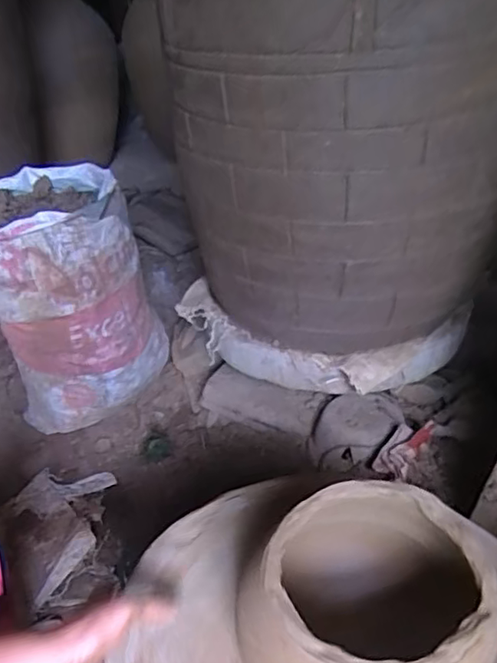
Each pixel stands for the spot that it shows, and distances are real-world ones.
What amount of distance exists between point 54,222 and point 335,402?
49.6 cm

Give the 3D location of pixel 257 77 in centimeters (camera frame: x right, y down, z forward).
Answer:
(0.2, -21.5, 55.6)

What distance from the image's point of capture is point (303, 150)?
591mm

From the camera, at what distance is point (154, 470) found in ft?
3.050

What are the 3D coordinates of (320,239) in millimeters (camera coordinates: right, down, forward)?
(71, -89, 650)

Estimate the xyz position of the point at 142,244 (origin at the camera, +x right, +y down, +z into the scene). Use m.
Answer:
(-0.253, -0.187, 1.353)

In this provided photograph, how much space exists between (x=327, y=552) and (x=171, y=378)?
0.728 m

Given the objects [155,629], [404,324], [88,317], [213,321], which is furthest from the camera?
[88,317]

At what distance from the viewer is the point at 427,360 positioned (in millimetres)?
793

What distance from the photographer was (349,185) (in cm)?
60.6

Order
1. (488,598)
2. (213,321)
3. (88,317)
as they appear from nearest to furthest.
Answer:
(488,598)
(213,321)
(88,317)

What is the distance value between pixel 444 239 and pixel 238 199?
222 mm

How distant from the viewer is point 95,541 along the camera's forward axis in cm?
81.0

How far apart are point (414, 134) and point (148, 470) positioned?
2.057 ft

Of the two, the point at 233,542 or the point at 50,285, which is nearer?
the point at 233,542

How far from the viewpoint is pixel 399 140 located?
1.880ft

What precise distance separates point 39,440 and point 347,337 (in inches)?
24.58

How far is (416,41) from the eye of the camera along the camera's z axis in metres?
0.526

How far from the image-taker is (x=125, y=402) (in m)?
1.076

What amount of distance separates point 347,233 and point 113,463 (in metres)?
0.598

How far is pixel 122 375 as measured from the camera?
100.5 centimetres

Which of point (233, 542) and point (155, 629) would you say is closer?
point (155, 629)

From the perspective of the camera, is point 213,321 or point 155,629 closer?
point 155,629
